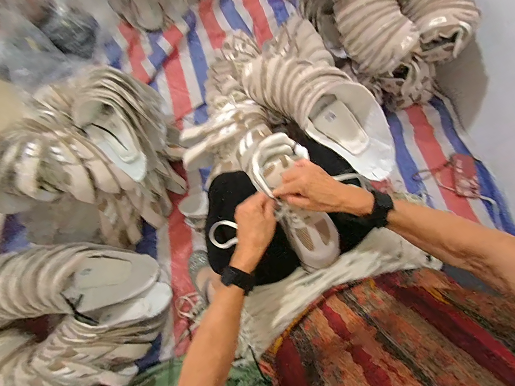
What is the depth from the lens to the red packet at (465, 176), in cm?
82.6
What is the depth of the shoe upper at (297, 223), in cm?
44.6
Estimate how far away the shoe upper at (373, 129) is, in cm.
54.9
